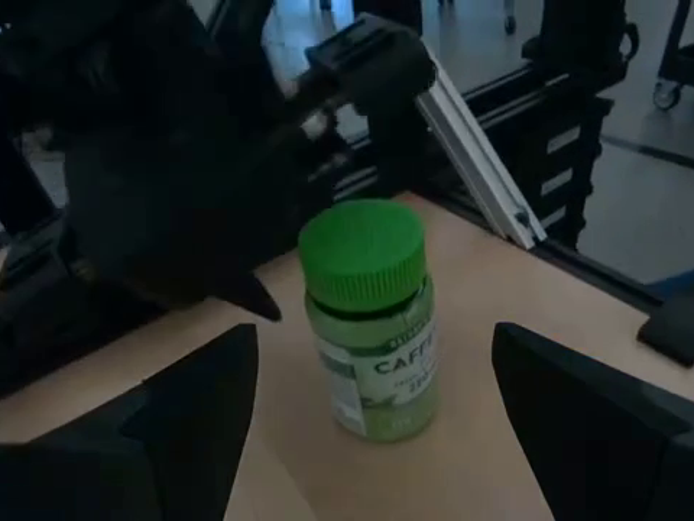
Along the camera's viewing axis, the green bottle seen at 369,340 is 0.158 m out.
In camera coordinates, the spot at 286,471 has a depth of 0.187 m.
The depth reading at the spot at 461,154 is 0.291 m.
